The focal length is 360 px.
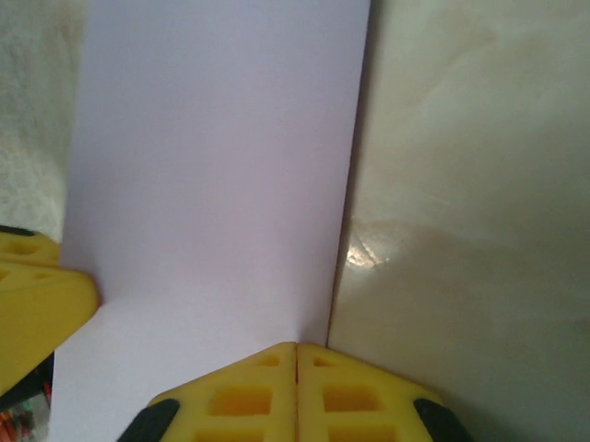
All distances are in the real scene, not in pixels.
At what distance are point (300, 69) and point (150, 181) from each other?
0.202 feet

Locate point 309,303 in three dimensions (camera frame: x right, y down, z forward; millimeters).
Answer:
(3, 19, 86)

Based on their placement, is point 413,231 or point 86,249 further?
point 86,249

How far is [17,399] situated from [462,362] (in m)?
0.45

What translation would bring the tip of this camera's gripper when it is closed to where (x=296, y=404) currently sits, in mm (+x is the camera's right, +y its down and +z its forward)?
(0, -4, -30)

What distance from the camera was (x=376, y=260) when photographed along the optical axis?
7.2cm

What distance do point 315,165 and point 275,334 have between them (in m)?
0.05

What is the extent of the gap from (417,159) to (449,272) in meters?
0.02

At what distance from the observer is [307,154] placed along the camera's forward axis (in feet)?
0.25

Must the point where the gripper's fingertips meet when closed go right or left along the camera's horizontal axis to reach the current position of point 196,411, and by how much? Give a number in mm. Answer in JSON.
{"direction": "left", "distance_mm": 17}

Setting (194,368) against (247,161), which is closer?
(247,161)

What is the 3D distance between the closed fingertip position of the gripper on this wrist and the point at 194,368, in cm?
3.7

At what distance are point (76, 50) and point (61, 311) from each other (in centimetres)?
10.6

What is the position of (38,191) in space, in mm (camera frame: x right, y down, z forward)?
(-181, -23, 253)

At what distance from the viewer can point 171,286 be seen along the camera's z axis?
0.11 m

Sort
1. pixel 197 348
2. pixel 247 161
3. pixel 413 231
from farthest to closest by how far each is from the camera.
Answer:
1. pixel 197 348
2. pixel 247 161
3. pixel 413 231

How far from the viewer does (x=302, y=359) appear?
0.08 metres

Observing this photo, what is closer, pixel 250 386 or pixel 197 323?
pixel 250 386

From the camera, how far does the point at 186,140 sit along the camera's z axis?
10.1 centimetres

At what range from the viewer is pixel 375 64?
0.06 meters

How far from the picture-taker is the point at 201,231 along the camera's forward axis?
0.10 meters

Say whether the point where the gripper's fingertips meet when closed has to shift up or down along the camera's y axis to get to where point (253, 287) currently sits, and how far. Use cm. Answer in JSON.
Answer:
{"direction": "up", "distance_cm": 1.9}

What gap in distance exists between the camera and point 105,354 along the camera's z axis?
0.424 feet

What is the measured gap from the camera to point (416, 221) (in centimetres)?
6.4

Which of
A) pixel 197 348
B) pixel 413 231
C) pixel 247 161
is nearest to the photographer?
pixel 413 231

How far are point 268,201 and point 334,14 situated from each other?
0.04 metres

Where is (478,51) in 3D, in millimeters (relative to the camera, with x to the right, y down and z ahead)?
(26, -25, 51)
